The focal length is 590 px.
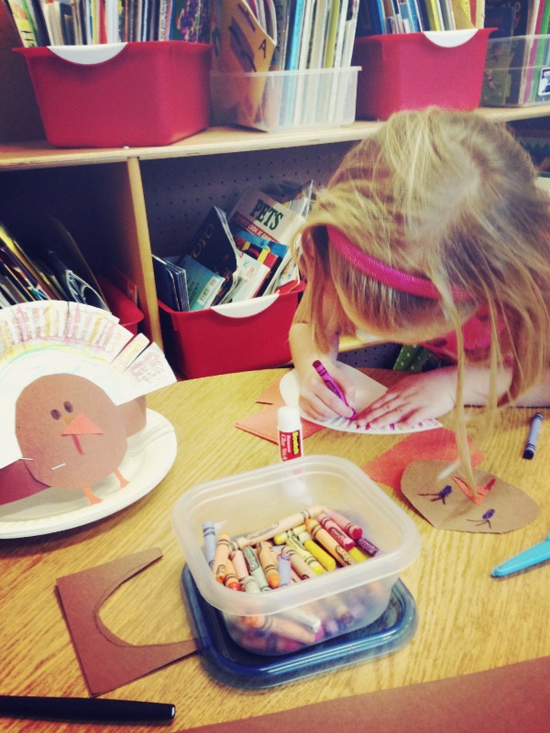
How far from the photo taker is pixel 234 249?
1.47 metres

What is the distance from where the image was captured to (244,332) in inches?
58.3

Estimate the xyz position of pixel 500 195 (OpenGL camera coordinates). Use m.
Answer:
(0.29, 0.22, -0.76)

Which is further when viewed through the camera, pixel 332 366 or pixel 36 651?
pixel 332 366

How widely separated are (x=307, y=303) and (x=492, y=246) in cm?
45

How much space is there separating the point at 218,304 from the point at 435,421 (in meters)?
0.72

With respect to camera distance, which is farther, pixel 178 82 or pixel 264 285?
pixel 264 285

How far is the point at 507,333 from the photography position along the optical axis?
2.65 feet

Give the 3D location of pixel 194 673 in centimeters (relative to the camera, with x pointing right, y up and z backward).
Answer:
(-7, -27, -53)

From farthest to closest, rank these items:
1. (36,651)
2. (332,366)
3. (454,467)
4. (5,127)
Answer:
1. (5,127)
2. (332,366)
3. (454,467)
4. (36,651)

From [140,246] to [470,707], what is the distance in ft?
3.54

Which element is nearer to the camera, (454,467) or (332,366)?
(454,467)

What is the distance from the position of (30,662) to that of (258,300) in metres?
1.02

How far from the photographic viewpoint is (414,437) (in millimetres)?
867

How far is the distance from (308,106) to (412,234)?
82 centimetres

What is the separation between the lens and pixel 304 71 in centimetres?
135

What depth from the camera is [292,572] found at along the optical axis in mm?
586

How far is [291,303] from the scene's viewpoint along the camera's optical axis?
1499mm

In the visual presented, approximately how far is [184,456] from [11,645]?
336mm

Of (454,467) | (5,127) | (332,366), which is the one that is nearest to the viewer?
(454,467)

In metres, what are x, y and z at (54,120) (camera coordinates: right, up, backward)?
(-0.44, 0.49, -1.19)

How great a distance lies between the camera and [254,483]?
69 centimetres

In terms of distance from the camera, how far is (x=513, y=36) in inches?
66.2
